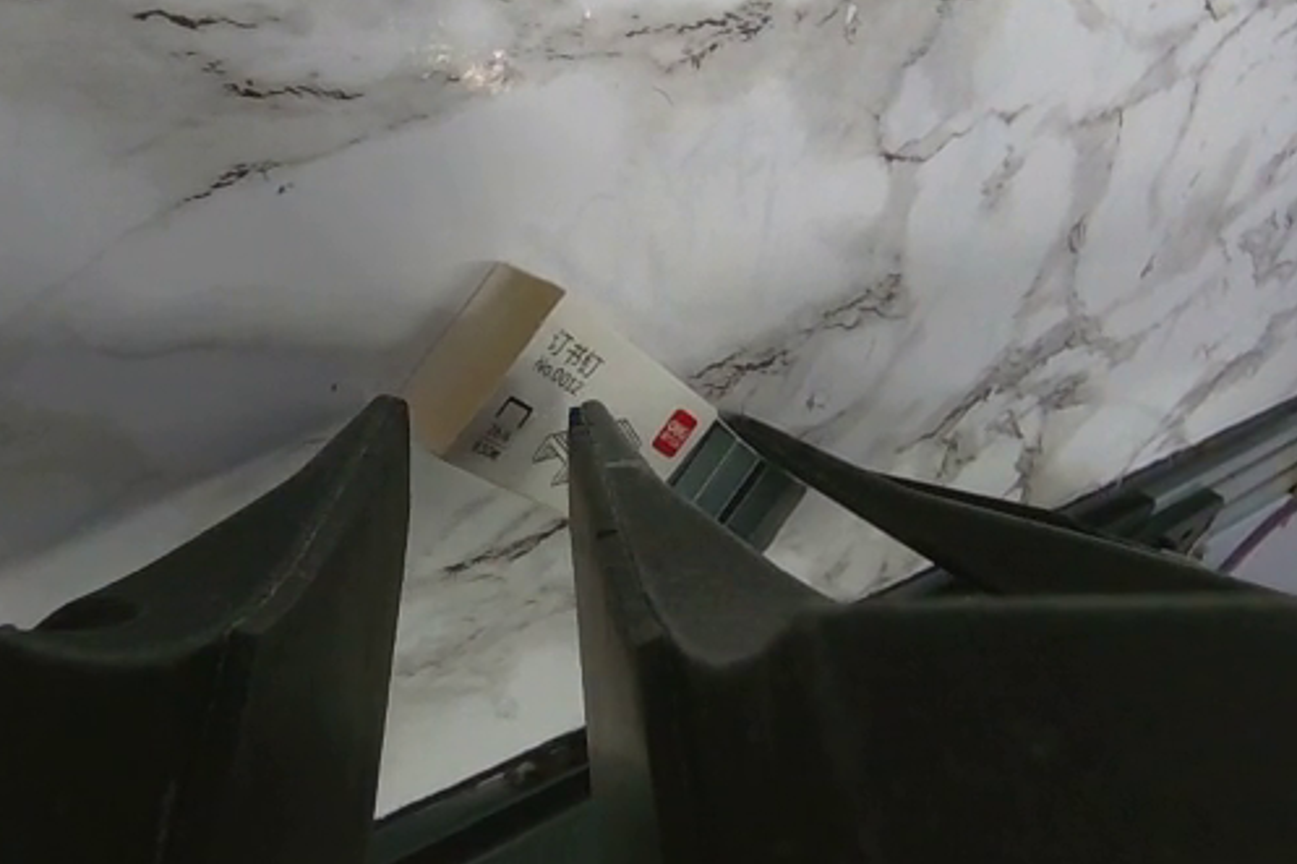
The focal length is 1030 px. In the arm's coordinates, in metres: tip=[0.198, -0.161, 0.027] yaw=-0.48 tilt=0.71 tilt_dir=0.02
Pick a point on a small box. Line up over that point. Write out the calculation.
Small box: pixel (528, 351)
Spot straight below the gripper: (472, 407)
Error right in the image ≈ 0.009 m
Error up in the image ≈ 0.007 m
Image right, in the arm's axes = (cos(yaw), sin(yaw)) = (cos(-0.48), sin(-0.48)) = (0.887, -0.462)
Image up, in the arm's axes = (-sin(yaw), cos(yaw)) = (0.462, 0.887)
Move = error right × image right + error up × image up = 0.009 × (0.887, -0.462) + 0.007 × (0.462, 0.887) = (0.011, 0.002) m
Goal = tip + move = (0.198, -0.161) + (0.011, 0.002) = (0.209, -0.159) m
Length of the move = √(0.011² + 0.002²) = 0.011 m
Lined up to begin with (within 0.02 m)? 0.011 < 0.02, so yes
